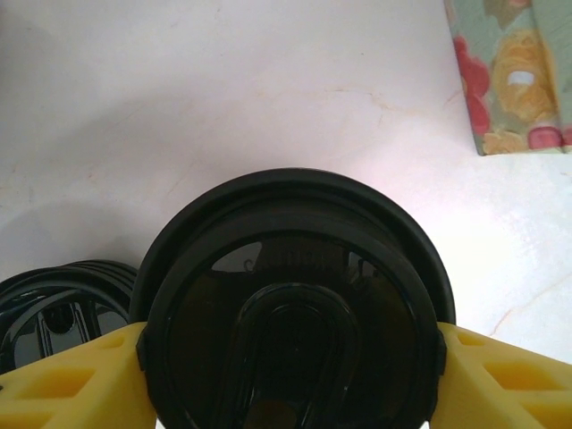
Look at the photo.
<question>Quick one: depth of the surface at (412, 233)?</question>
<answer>9.6 centimeters</answer>
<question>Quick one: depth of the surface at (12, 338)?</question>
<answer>16.3 centimeters</answer>
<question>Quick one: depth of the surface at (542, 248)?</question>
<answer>21.0 centimeters</answer>
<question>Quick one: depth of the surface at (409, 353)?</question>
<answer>8.5 centimeters</answer>
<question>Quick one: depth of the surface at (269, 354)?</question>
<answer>8.6 centimeters</answer>
